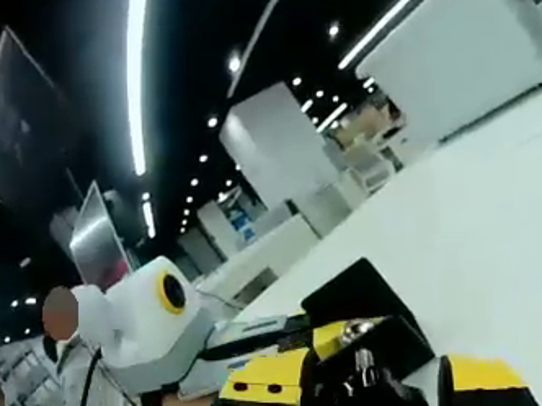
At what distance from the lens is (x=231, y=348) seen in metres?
0.215

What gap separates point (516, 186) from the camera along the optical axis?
0.238 m

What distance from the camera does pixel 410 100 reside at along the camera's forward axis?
727 millimetres

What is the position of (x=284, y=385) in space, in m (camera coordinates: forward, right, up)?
(0.085, 0.001, -0.049)

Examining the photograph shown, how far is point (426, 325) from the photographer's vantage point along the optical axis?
176mm

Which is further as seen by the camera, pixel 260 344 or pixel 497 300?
pixel 260 344

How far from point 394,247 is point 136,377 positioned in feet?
0.928

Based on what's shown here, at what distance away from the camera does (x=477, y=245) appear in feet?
0.688

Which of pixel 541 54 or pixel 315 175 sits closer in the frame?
pixel 541 54

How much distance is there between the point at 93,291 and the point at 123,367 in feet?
0.161

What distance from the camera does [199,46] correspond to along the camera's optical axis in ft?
10.981

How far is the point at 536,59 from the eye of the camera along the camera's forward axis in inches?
17.83

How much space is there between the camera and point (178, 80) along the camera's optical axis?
11.964 ft

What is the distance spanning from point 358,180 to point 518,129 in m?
2.963

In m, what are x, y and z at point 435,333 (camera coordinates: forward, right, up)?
(0.163, 0.085, -0.073)

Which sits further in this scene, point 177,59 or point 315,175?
point 315,175

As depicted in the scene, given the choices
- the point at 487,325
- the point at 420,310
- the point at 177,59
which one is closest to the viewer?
the point at 487,325

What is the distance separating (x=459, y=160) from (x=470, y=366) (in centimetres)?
48.5

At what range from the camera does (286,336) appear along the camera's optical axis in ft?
0.672

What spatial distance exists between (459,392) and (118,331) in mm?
192

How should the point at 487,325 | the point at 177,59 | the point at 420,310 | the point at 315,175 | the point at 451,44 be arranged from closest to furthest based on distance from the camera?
1. the point at 487,325
2. the point at 420,310
3. the point at 451,44
4. the point at 177,59
5. the point at 315,175

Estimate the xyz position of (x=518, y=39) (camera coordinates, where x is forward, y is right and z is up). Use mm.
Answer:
(457, 430, 307)

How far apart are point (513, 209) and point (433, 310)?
0.344 feet
